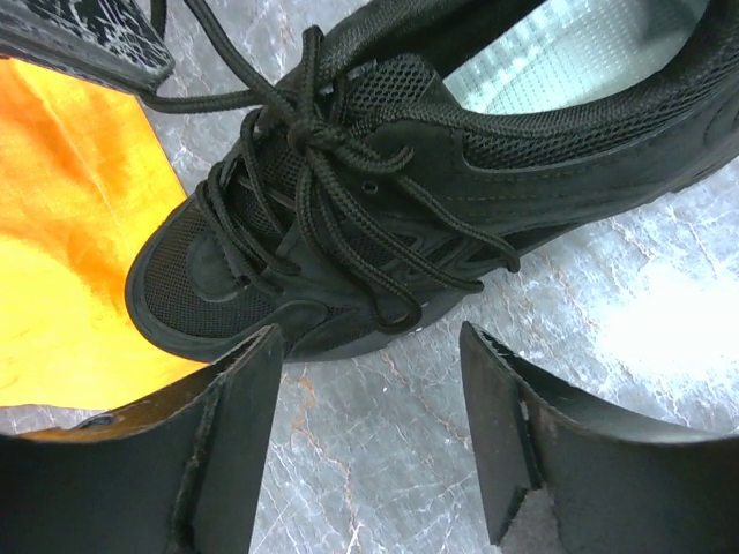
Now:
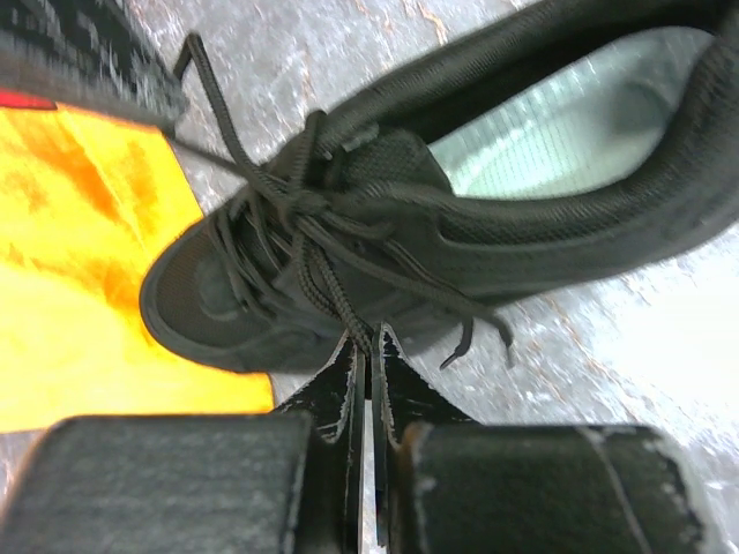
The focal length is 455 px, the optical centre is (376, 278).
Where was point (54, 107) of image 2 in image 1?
[6, 57]
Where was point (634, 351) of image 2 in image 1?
[629, 305]
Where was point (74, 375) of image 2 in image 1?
[37, 348]
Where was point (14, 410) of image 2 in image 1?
out of view
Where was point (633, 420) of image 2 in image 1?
[628, 376]
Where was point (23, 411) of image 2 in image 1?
out of view
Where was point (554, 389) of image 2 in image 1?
[547, 346]
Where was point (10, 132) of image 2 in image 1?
out of view
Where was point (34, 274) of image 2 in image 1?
out of view
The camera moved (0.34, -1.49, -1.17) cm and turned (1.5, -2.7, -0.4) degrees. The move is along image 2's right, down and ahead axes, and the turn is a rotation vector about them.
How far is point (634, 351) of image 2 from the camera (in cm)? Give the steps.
Same point in image 1: (629, 305)
Lens distortion: small
Corrected for the turn = (629, 305) rotated by (-1.5, 2.7, 0.4) degrees = (658, 320)
Disparity in y = 320 − 351 = -31 px
Pixels from centre = 320 − 278 = 42 px
Depth = (focal length × move down − pixels from centre × move ahead) / disparity = (455 × (-1.49) − 42 × (-1.17)) / (-31) = (-677.95 − (-49.14)) / (-31) = -628.81 / (-31) = 20.3 cm
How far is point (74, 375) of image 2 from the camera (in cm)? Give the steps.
Same point in image 1: (37, 348)
Lens distortion: small
Corrected for the turn = (37, 348) rotated by (-1.5, 2.7, 0.4) degrees = (67, 355)
Disparity in y = 355 − 375 = -20 px
Pixels from centre = 355 − 278 = 77 px
Depth = (focal length × move down − pixels from centre × move ahead) / disparity = (455 × (-1.49) − 77 × (-1.17)) / (-20) = (-677.95 − (-90.09)) / (-20) = -587.86 / (-20) = 29.4 cm
